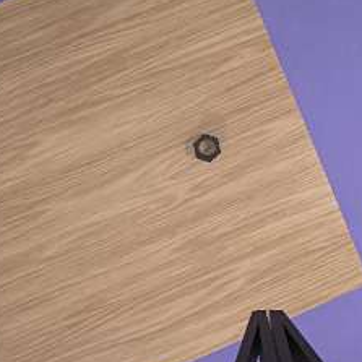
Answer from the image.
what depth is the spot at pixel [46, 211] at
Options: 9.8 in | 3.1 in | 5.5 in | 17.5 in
17.5 in
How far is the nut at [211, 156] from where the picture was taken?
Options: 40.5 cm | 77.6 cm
40.5 cm
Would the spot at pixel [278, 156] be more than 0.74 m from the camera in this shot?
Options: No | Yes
No
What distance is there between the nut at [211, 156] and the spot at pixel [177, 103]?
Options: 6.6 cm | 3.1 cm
6.6 cm
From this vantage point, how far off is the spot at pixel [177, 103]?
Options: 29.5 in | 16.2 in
16.2 in
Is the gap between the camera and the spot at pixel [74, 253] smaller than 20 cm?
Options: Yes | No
No
